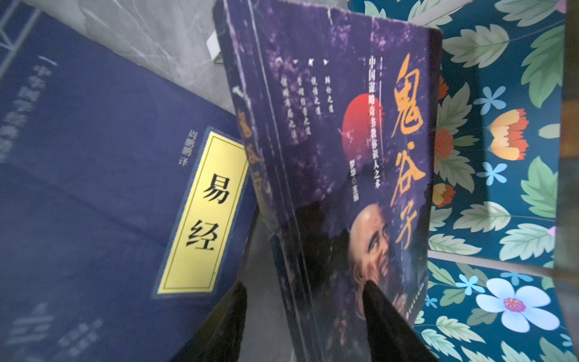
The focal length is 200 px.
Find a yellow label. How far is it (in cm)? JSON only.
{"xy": [200, 242], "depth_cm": 12.6}
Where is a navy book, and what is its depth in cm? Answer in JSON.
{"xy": [332, 76], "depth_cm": 8.9}
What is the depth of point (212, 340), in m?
0.06
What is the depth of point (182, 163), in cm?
12.0
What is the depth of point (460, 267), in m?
0.35
